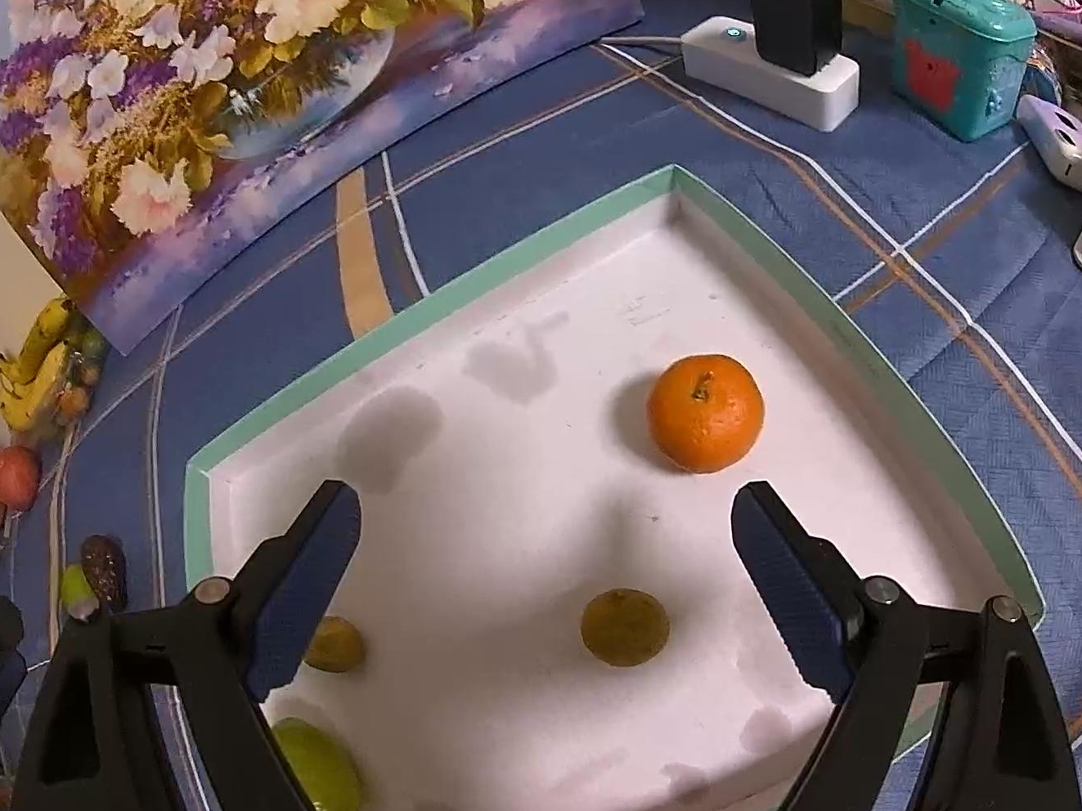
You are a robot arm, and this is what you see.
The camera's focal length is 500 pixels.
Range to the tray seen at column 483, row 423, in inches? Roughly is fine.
8 inches
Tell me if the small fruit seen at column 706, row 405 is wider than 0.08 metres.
nope
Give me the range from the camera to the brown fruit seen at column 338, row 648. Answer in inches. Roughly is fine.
6 inches
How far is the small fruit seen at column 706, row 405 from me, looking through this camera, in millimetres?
148 millimetres
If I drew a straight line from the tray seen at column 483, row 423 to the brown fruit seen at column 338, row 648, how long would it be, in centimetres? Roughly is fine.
11 centimetres
